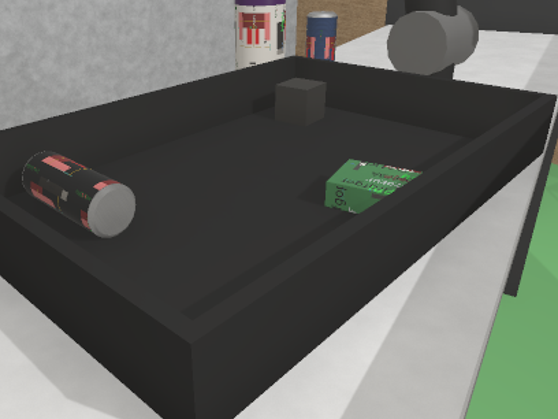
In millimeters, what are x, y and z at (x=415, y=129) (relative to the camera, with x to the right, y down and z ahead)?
(193, -115, 782)

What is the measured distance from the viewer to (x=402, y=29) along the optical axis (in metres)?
0.819

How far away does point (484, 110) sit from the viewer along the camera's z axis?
0.726 m

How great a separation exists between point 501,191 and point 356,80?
1.013ft

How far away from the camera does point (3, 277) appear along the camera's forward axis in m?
0.429

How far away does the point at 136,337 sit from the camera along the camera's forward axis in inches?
11.79

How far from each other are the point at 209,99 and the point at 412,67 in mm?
316

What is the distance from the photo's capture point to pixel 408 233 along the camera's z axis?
1.445ft

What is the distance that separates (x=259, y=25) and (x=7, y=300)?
631mm

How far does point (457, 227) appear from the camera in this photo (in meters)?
0.531

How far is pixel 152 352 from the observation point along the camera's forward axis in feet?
0.959

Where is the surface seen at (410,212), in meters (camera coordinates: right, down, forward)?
(0.103, 0.002, 0.431)

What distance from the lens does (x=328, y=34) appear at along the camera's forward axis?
0.932 m

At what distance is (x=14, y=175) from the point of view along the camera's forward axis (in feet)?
1.829

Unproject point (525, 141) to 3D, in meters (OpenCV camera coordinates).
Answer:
(0.277, -0.077, 0.631)
